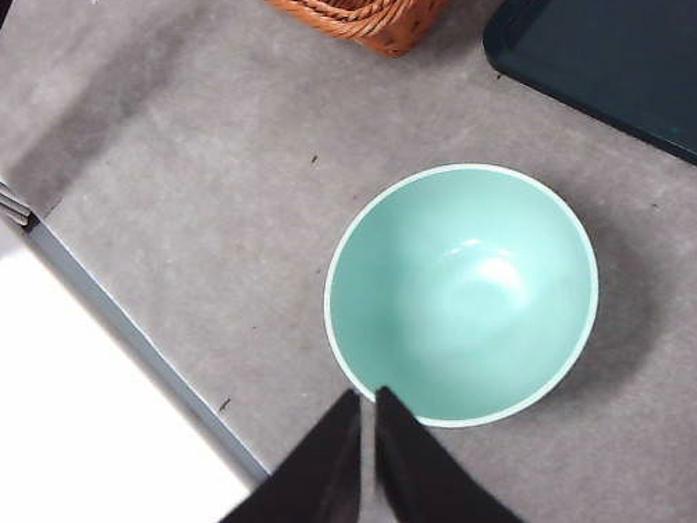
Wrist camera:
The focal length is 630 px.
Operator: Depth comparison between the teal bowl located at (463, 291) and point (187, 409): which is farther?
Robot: point (187, 409)
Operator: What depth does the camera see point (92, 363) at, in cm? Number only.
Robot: 39.9
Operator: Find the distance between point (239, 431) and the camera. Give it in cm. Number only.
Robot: 34.3
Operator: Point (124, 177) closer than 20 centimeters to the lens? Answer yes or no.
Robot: No.
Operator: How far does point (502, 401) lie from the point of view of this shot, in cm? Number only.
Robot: 24.2
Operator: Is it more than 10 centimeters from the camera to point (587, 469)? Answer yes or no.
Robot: Yes.
